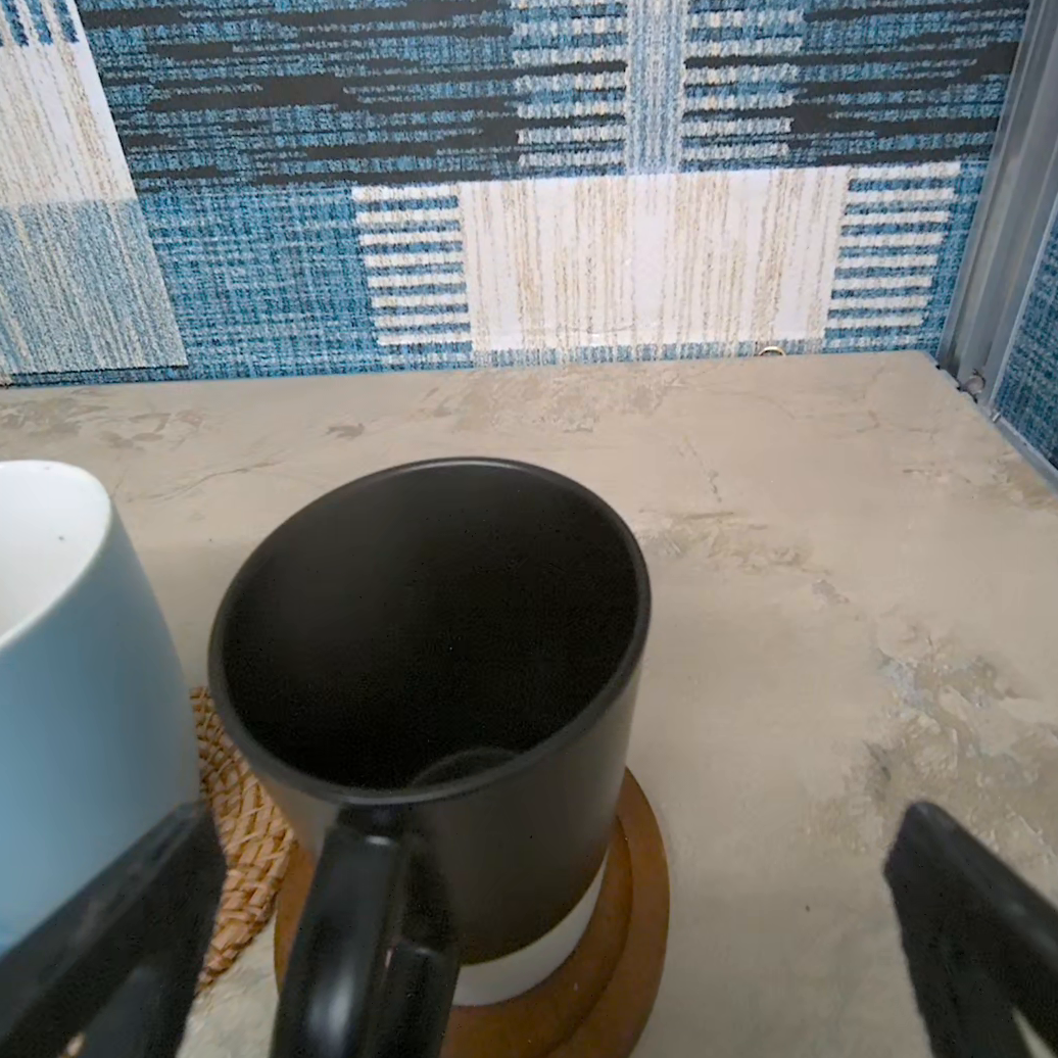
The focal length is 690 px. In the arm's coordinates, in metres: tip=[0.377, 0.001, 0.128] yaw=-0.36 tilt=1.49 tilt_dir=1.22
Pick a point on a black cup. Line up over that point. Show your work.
Black cup: at (435, 618)
Going straight down, the gripper lands: below the image
Offset right in the image ≈ -0.033 m
Offset up in the image ≈ 0.090 m
Image right, in the arm's axes = (cos(yaw), sin(yaw)) = (cos(-0.36), sin(-0.36)) = (0.936, -0.352)
Image up, in the arm's axes = (-sin(yaw), cos(yaw)) = (0.352, 0.936)
Move = offset right · image right + offset up · image up = -0.033 · (0.936, -0.352) + 0.090 · (0.352, 0.936) = (0.001, 0.096) m
Target = tip + move = (0.377, 0.001) + (0.001, 0.096) = (0.378, 0.097) m
Length of the move = √(0.001² + 0.096²) = 0.096 m
Lined up to begin with (within 0.02 m)? 0.096 ≥ 0.02, so no
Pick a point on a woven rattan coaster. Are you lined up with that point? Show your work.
Woven rattan coaster: at (251, 827)
Going straight down, the gripper lands: below the image
Offset right in the image ≈ -0.097 m
Offset up in the image ≈ 0.074 m
Image right, in the arm's axes = (cos(yaw), sin(yaw)) = (cos(-0.36), sin(-0.36)) = (0.936, -0.352)
Image up, in the arm's axes = (-sin(yaw), cos(yaw)) = (0.352, 0.936)
Move = offset right · image right + offset up · image up = -0.097 · (0.936, -0.352) + 0.074 · (0.352, 0.936) = (-0.065, 0.103) m
Target = tip + move = (0.377, 0.001) + (-0.065, 0.103) = (0.312, 0.104) m
Length of the move = √((-0.065)² + 0.103²) = 0.122 m
Lined up (within 0.02 m)? 0.122 ≥ 0.02, so no
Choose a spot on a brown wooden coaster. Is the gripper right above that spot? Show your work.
Brown wooden coaster: at (571, 1026)
Going straight down, the gripper lands: below the image
Offset right in the image ≈ 0.002 m
Offset up in the image ≈ 0.021 m
Image right, in the arm's axes = (cos(yaw), sin(yaw)) = (cos(-0.36), sin(-0.36)) = (0.936, -0.352)
Image up, in the arm's axes = (-sin(yaw), cos(yaw)) = (0.352, 0.936)
Move = offset right · image right + offset up · image up = 0.002 · (0.936, -0.352) + 0.021 · (0.352, 0.936) = (0.009, 0.019) m
Target = tip + move = (0.377, 0.001) + (0.009, 0.019) = (0.386, 0.020) m
Length of the move = √(0.009² + 0.019²) = 0.021 m
Lined up (within 0.02 m)? 0.021 ≥ 0.02, so no
